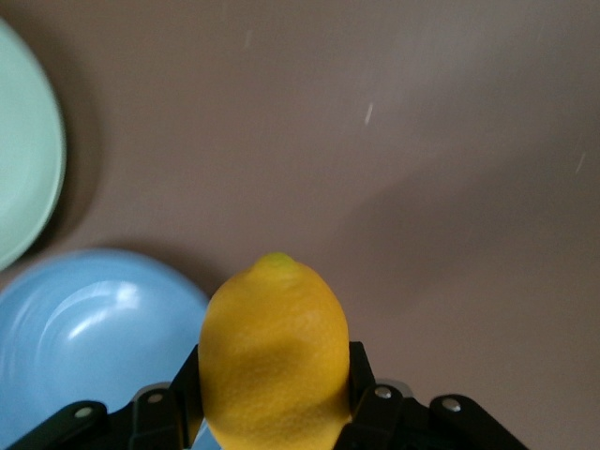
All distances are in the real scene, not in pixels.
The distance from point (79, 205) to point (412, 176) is 25.3 centimetres.
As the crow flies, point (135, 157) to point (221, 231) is 8.5 centimetres.
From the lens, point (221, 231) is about 27.7 centimetres away.
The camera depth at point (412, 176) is 26.9 centimetres.
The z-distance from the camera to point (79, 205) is 27.5 centimetres.
